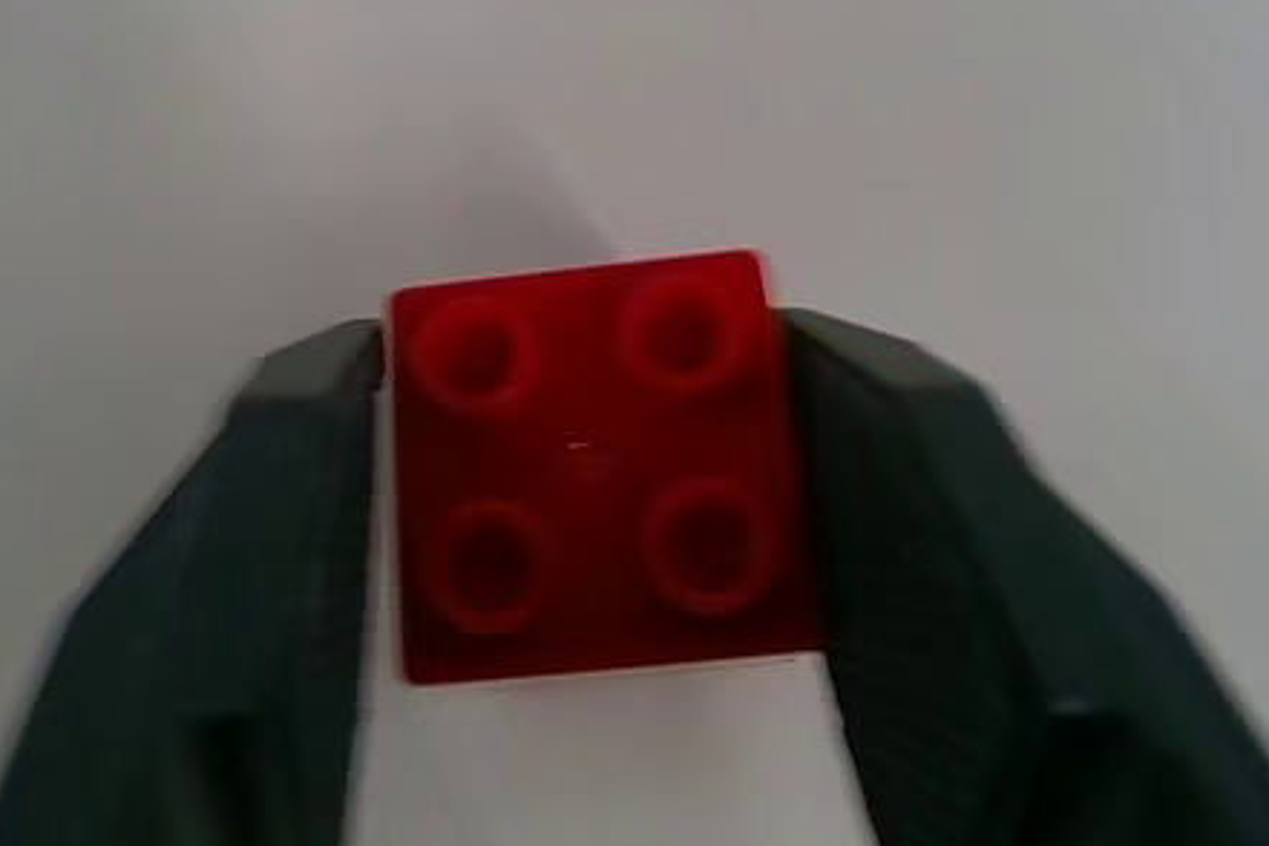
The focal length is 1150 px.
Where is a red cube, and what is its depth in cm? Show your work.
Position in the image: (594, 464)
Endpoints: (395, 486), (799, 449)
Apparent size = sqrt((799 - 395)**2 + (486 - 449)**2) = 406 px
Real size ~ 3.1 cm
Distance = focal length * real size / apparent size = 1150 * 3.1 / 406 = 8.8 cm
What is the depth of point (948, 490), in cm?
6.6
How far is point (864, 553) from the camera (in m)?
0.07
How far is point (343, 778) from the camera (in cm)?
7.3
